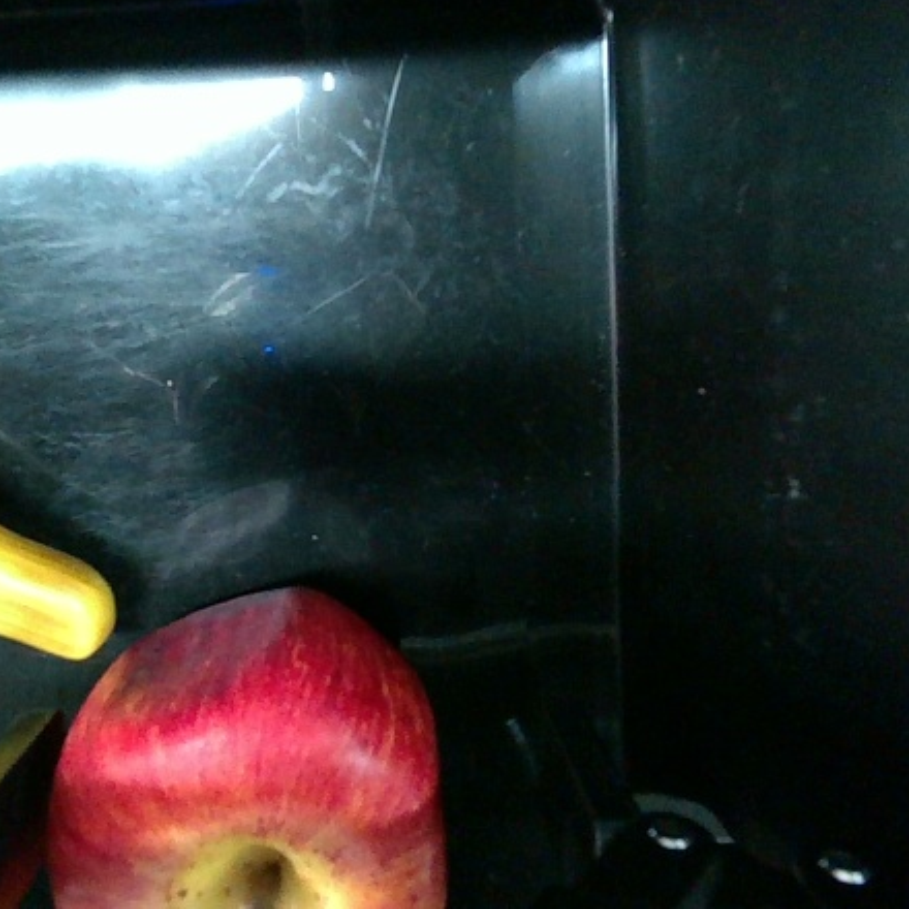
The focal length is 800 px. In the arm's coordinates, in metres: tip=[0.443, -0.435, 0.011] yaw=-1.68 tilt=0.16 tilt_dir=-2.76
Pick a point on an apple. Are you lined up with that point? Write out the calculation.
Apple: at (248, 765)
Spot straight below the gripper: (307, 724)
Offset right in the image ≈ -0.009 m
Offset up in the image ≈ 0.021 m (measured in the arm's xy plane; from this camera angle, the point appears below the landing spot)
Image right, in the arm's axes = (cos(yaw), sin(yaw)) = (cos(-1.68), sin(-1.68)) = (-0.109, -0.994)
Image up, in the arm's axes = (-sin(yaw), cos(yaw)) = (0.994, -0.109)
Move = offset right * image right + offset up * image up = -0.009 * (-0.109, -0.994) + 0.021 * (0.994, -0.109) = (0.022, 0.007) m
Target = tip + move = (0.443, -0.435) + (0.022, 0.007) = (0.465, -0.428) m
Length of the move = sqrt(0.022^2 + 0.007^2) = 0.023 m
Lined up (within 0.02 m)? 0.023 >= 0.02, so no
